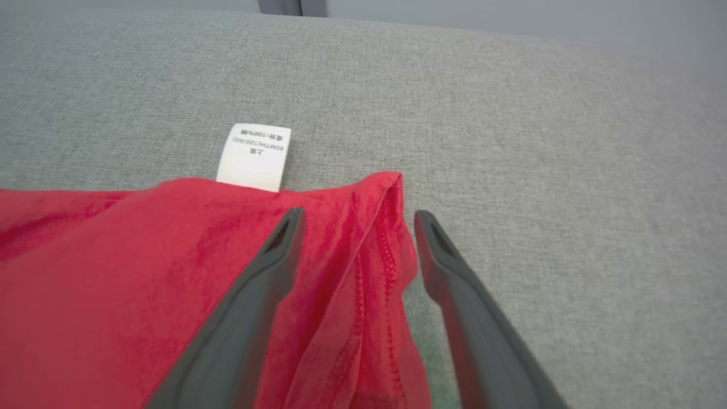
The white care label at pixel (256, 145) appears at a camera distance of 12.4 cm.
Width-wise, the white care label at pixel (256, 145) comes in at 2.8 cm.
